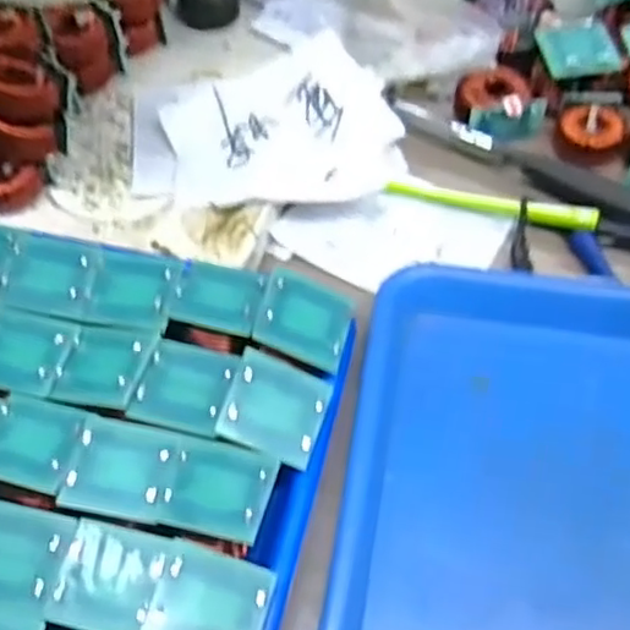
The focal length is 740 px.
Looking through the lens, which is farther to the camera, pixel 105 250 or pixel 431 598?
pixel 105 250

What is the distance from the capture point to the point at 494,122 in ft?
1.694

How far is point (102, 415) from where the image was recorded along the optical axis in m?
0.354

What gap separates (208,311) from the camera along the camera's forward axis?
385 mm

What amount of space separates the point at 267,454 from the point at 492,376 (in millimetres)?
142

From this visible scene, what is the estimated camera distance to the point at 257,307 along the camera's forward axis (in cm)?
38.0

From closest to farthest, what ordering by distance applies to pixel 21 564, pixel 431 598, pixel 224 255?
1. pixel 21 564
2. pixel 431 598
3. pixel 224 255

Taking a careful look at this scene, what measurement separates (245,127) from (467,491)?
26.7cm

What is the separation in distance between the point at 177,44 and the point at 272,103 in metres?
0.105

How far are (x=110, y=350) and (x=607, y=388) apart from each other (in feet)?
0.875

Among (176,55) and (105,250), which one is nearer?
(105,250)

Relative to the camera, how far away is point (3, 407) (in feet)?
1.170

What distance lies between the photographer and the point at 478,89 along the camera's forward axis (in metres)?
0.534

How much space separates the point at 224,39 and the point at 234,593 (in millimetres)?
406

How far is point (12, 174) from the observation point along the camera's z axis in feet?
1.512

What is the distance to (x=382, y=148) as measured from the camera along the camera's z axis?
48.2 cm

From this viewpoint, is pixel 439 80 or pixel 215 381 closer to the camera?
pixel 215 381

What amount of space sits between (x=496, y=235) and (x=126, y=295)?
229 millimetres

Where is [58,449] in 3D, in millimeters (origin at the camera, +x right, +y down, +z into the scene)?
(-119, 63, 340)

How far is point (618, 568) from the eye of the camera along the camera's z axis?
352mm

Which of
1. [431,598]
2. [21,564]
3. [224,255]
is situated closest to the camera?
[21,564]

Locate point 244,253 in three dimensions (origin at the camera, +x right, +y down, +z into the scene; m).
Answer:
(-0.041, -0.034, 0.441)

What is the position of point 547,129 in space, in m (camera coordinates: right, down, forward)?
(0.158, -0.124, 0.529)
